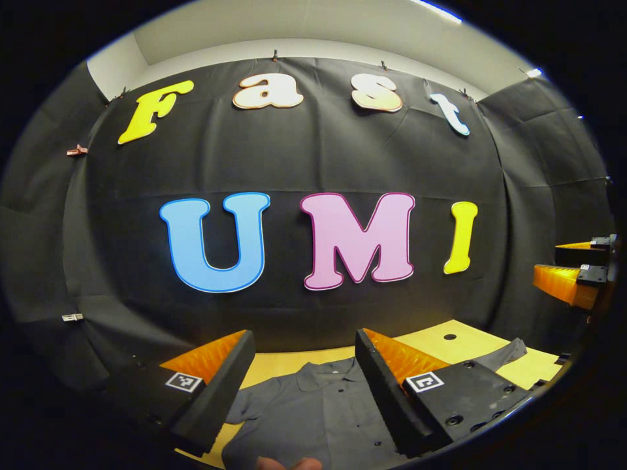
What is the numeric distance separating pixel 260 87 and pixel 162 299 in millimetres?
929

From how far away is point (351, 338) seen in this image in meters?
0.693

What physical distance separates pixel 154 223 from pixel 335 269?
1.968 ft

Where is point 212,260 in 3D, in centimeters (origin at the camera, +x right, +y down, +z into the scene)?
(-29.9, 8.7, 56.4)

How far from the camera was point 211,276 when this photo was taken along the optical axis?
56.6 cm

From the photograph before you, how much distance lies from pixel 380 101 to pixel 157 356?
144.1cm

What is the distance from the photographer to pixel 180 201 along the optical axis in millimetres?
535

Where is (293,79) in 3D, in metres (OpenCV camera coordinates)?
(-0.066, -0.663, 0.572)

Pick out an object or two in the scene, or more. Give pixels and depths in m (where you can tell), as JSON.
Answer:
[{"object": "grey buttoned shirt", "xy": [312, 418]}, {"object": "tabletop", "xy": [462, 339], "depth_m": 0.579}]

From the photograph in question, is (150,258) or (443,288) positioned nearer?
(150,258)

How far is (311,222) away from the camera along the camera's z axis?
0.596 metres

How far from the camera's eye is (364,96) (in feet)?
1.933

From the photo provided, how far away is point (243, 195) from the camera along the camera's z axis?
1.853 feet

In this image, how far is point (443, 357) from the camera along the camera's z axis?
50.9 centimetres

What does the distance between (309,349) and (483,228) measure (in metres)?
0.899

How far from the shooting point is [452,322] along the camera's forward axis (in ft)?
2.406

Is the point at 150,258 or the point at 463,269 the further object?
the point at 463,269
